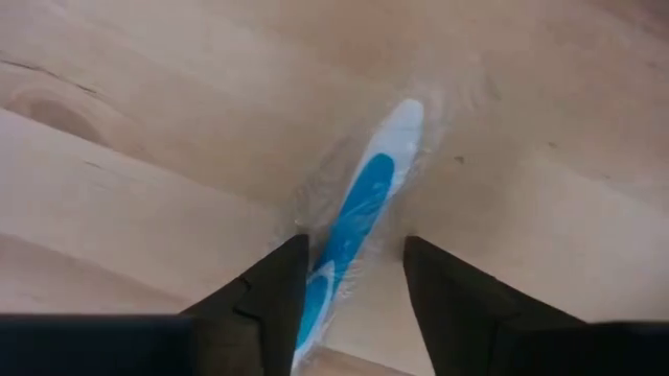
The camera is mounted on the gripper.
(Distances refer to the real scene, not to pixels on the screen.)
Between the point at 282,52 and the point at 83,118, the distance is 5.7 cm.
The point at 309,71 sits 8.7 cm from the camera.
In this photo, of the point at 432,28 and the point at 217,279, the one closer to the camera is the point at 432,28.
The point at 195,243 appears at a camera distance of 10.5 cm.
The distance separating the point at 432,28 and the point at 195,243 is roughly 9.0 cm.
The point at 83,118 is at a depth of 9.1 cm.
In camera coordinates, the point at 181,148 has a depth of 9.4 cm.
